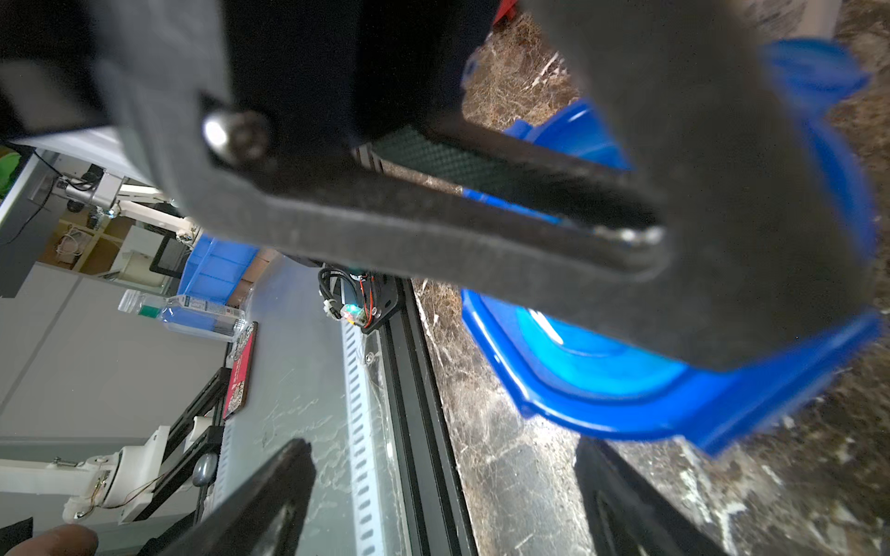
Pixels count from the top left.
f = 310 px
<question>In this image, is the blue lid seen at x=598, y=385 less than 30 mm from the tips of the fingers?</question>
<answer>No</answer>
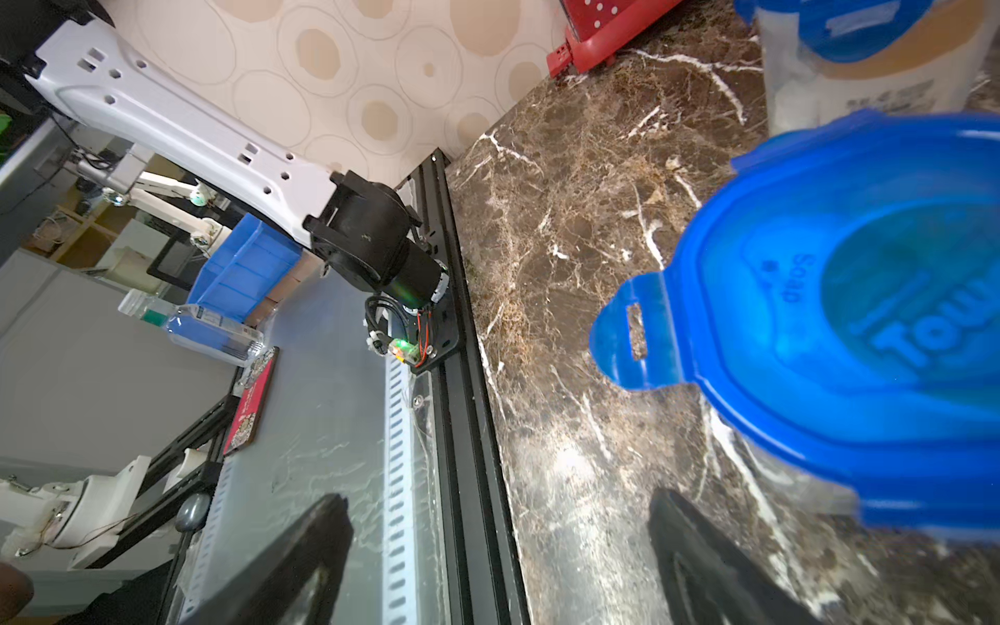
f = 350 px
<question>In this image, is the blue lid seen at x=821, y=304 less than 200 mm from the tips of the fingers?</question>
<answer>Yes</answer>
